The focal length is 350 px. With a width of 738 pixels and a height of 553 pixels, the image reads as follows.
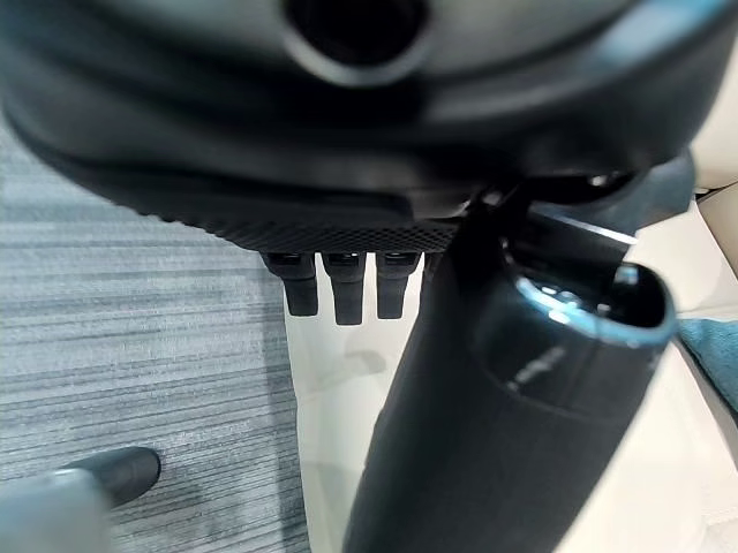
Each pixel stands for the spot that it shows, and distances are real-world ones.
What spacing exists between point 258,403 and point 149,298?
0.262 m

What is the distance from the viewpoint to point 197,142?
50mm

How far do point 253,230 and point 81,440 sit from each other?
2.165 ft

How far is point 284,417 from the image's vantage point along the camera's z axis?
614 millimetres

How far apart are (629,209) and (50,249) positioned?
800 mm

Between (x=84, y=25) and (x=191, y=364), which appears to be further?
(x=191, y=364)

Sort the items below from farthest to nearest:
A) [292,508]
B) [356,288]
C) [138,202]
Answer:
[292,508] → [356,288] → [138,202]

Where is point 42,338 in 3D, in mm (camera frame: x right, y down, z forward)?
(-537, 76, 543)

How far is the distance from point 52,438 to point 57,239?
0.324 meters

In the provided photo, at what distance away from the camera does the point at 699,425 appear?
13.45 inches

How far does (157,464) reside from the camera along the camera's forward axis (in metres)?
0.536

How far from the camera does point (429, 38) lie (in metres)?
0.042

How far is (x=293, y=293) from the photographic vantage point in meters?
0.142

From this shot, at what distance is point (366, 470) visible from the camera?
97 mm

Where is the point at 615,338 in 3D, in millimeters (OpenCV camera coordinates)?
(35, 7, 53)

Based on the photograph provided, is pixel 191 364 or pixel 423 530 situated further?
pixel 191 364

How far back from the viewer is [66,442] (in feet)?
1.682

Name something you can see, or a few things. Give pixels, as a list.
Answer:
- striped grey floor (128, 324)
